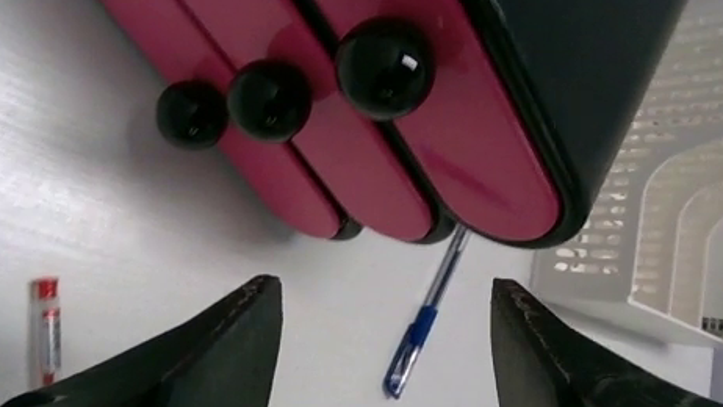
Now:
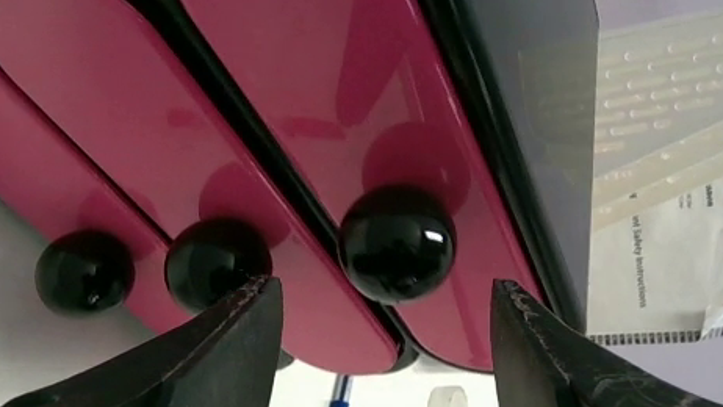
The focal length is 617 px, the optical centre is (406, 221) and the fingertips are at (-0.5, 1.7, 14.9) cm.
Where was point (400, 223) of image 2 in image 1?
[382, 44]
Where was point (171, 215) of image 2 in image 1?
[240, 55]
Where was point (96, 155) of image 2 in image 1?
[191, 5]
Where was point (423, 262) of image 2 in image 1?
[397, 78]
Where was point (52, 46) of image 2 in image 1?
out of view
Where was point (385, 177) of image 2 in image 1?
[378, 9]
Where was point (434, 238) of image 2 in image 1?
[409, 62]
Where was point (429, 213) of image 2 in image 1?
[407, 39]
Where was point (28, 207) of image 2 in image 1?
[157, 55]
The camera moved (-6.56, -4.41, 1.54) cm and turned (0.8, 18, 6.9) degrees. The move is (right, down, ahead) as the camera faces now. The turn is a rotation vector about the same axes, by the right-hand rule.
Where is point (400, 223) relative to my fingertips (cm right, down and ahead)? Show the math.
In image 1: (382, 44)
Lens distortion: small
Corrected for the turn = (382, 44) rotated by (-0.8, -18, -6.9) degrees = (157, 58)
Parallax in x = 157 - 400 = -243 px
Pixels from centre = 157 - 406 = -249 px
Depth = (focal length * move right - pixels from centre * move ahead) / parallax = (617 * (-6.56) - (-249) * 1.54) / (-243) = (-4047.52 - (-383.46)) / (-243) = -3664.06 / (-243) = 15.1 cm
Right of the camera = (x - centre x) * depth / focal length = (400 - 406) * 15.1 / 617 = -0.1 cm
Down from the camera = (y - centre y) * depth / focal length = (223 - 221) * 15.1 / 617 = 0.0 cm
From the fingertips = (right, down, depth) - fingertips = (-0.1, 0.0, 15.1) - (-0.5, 1.7, 14.9) = (0.4, -1.7, 0.2) cm
Between the fingers? maybe
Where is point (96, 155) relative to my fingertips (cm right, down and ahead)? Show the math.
In image 1: (191, 5)
Lens distortion: small
Corrected for the turn = (191, 5) rotated by (-0.8, -18, -6.9) degrees = (-91, 20)
Parallax in x = -91 - 96 = -187 px
Pixels from centre = -91 - 406 = -497 px
Depth = (focal length * move right - pixels from centre * move ahead) / parallax = (617 * (-6.56) - (-497) * 1.54) / (-187) = (-4047.52 - (-765.38)) / (-187) = -3282.14 / (-187) = 17.6 cm
Right of the camera = (x - centre x) * depth / focal length = (96 - 406) * 17.6 / 617 = -8.8 cm
Down from the camera = (y - centre y) * depth / focal length = (155 - 221) * 17.6 / 617 = -1.9 cm
From the fingertips = (right, down, depth) - fingertips = (-8.8, -1.9, 17.6) - (-0.5, 1.7, 14.9) = (-8.3, -3.6, 2.7) cm
Between the fingers? no
